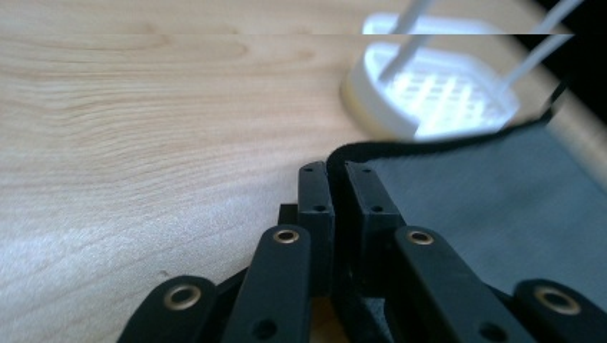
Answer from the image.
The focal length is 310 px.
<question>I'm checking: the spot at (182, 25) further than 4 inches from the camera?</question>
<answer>yes</answer>
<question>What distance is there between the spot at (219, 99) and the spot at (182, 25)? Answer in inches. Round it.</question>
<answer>2 inches</answer>
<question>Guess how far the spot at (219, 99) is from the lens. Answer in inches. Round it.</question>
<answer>6 inches</answer>
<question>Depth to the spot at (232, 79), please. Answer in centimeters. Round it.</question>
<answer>16 centimeters</answer>
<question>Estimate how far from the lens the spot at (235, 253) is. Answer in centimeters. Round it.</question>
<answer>11 centimeters</answer>
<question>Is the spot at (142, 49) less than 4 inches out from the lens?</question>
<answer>no</answer>
